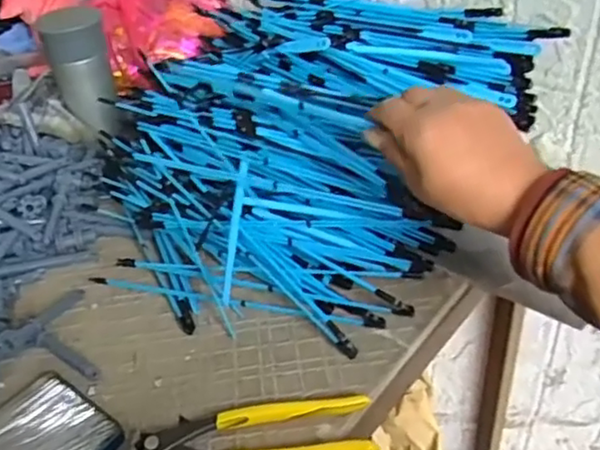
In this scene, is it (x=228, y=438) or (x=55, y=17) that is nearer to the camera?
(x=228, y=438)

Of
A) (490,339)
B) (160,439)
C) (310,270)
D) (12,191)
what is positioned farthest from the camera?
(490,339)

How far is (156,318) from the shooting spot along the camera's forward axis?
0.55 metres

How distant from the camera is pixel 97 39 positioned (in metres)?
0.71

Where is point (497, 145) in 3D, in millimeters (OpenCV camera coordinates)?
(123, -50, 401)

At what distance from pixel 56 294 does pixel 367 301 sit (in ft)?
0.94

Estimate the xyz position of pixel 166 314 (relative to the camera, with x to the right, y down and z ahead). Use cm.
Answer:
(-11.7, 7.8, 55.5)

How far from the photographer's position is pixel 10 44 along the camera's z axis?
1009mm

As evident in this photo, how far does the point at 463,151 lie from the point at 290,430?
228mm

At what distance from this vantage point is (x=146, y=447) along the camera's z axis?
0.44m

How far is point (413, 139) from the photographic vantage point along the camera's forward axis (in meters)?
0.40

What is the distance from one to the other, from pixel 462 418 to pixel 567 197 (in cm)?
70.7

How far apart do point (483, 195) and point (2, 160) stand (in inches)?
20.50

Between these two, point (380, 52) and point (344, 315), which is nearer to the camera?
point (344, 315)

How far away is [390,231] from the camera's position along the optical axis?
0.54 metres

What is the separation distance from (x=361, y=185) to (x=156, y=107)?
201mm

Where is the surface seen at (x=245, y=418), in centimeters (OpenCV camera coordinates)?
(-3.9, 13.8, 45.9)

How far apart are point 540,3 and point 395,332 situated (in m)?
0.34

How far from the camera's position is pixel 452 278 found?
22.54 inches

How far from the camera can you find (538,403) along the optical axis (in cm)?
87.1

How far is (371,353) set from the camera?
51.1 centimetres

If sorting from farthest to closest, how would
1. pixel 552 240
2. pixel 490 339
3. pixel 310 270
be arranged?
pixel 490 339 → pixel 310 270 → pixel 552 240

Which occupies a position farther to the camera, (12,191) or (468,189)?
(12,191)
